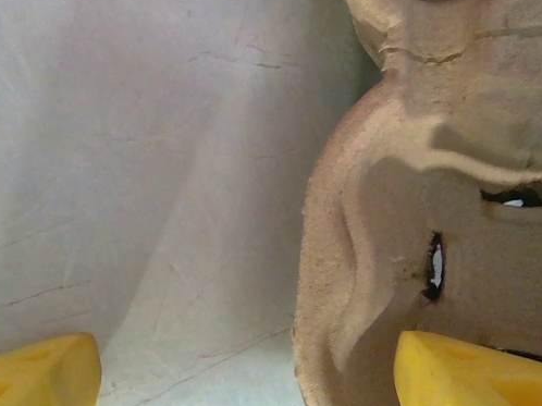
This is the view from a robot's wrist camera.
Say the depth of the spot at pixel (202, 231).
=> 11.3 centimetres
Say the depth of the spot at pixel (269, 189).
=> 12.8 centimetres
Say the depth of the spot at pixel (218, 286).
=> 11.6 centimetres
